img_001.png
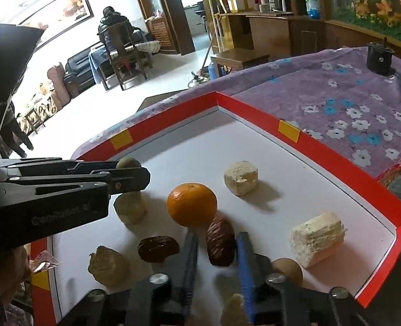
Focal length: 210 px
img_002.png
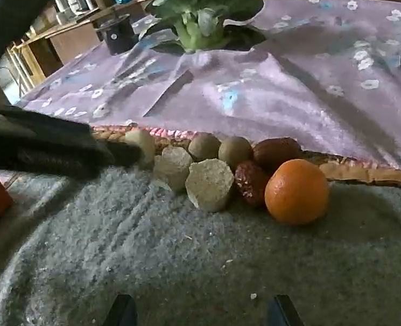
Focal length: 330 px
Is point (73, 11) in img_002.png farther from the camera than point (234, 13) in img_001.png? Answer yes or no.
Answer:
yes
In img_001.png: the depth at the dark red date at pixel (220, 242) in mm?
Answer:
110
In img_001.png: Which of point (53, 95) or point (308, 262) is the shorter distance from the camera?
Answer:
point (308, 262)
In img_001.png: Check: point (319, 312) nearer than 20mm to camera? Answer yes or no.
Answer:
no
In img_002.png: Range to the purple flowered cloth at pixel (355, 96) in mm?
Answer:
266
